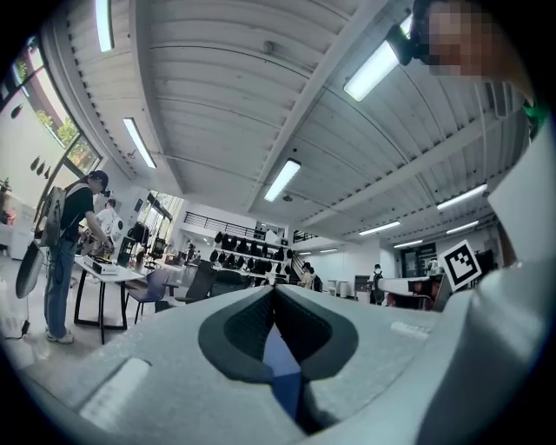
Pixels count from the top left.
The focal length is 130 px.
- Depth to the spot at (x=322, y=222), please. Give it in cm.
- Approximately 428.0 cm.
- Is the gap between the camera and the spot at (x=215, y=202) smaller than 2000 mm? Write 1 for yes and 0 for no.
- 0
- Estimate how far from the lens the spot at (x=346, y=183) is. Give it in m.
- Approximately 2.396 m.
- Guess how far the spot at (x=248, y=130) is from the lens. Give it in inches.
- Approximately 64.6 in.
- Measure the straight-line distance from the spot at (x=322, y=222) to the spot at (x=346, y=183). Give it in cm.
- Approximately 205.9 cm.
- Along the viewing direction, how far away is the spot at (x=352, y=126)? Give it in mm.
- Approximately 1345 mm.
